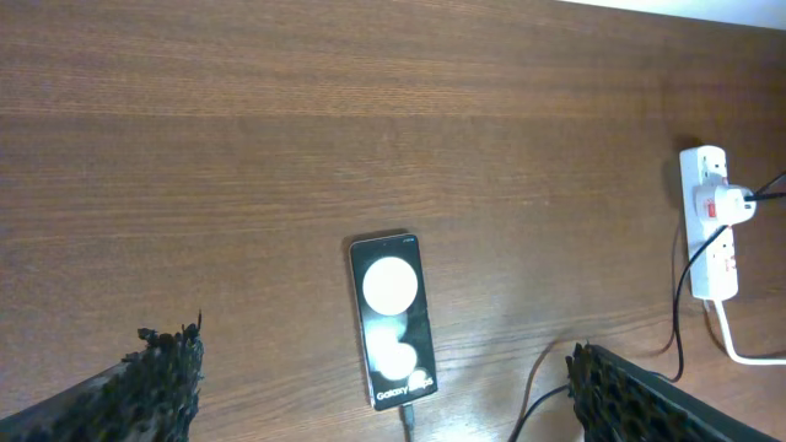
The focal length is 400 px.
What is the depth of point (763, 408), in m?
0.584
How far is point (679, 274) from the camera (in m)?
0.538
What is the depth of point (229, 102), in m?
0.356
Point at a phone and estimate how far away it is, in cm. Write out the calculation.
Location: (383, 257)
Edge pixels: (382, 237), (405, 402)
Apparent size = √((405 − 382)² + (402 − 237)²) = 167 px
Actual size ≈ 16.5 cm
Depth = focal length × actual size / apparent size = 400 × 16.5 / 167 = 39.5 cm
